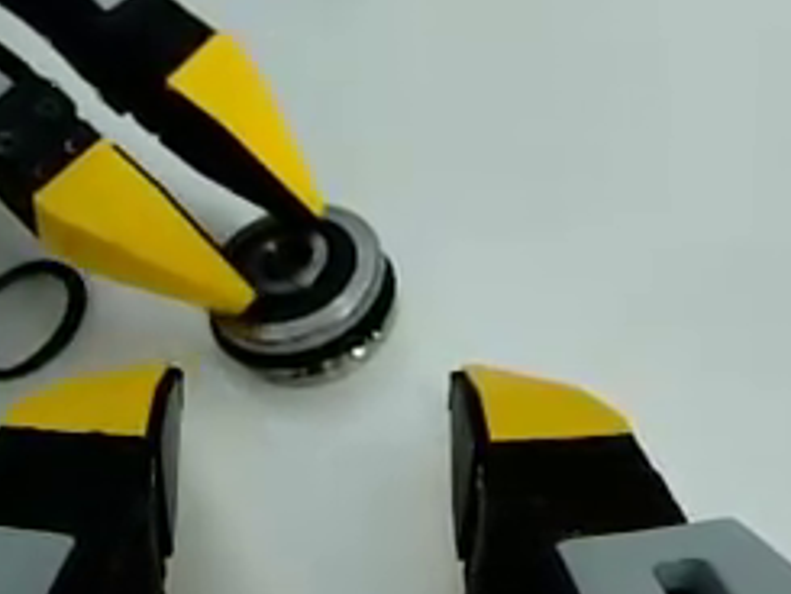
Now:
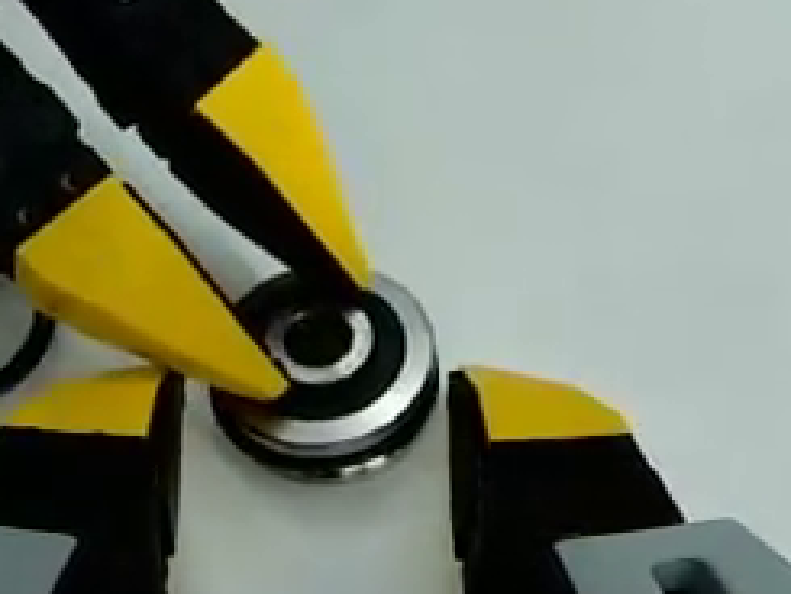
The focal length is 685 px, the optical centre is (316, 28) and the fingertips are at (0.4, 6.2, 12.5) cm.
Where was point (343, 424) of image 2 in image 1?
[313, 319]
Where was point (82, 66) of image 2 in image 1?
[80, 67]
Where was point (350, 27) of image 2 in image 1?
[320, 26]
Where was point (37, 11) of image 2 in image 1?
[41, 30]
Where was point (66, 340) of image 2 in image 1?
[96, 312]
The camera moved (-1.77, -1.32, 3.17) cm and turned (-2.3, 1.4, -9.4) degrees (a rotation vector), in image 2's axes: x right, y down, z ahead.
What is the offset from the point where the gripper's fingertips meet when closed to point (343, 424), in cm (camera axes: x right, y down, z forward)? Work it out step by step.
In image 1: (313, 319)
Lens distortion: too large to triangulate
Depth ≈ 10.0 cm
Right of the camera ≈ 0.4 cm
Down from the camera ≈ 6.5 cm
Offset = (right, down, depth) - fingertips = (0.4, 6.5, 10.0) - (0.4, 6.2, 12.5) = (0.0, 0.3, -2.5) cm
Would closing now pinch that exact spot? maybe
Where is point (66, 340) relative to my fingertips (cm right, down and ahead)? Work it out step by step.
In image 1: (96, 312)
Lens distortion: too large to triangulate
Depth ≈ 14.0 cm
Right of the camera ≈ -5.8 cm
Down from the camera ≈ 7.3 cm
Offset = (right, down, depth) - fingertips = (-5.8, 7.3, 14.0) - (0.4, 6.2, 12.5) = (-6.2, 1.1, 1.5) cm
Would closing now pinch that exact spot? no
